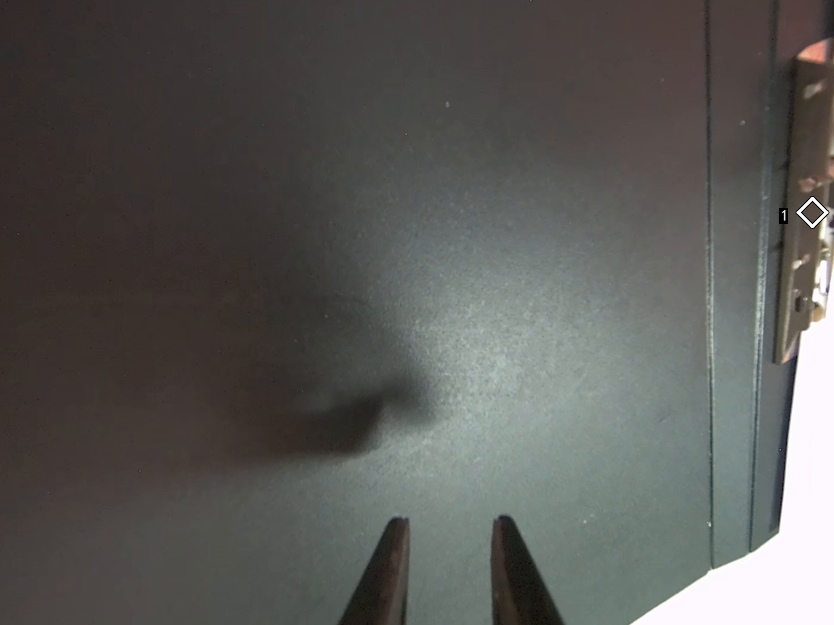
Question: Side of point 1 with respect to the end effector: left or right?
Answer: right

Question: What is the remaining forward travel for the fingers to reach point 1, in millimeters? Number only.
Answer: 71

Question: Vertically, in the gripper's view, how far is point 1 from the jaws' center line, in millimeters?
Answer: 57 up

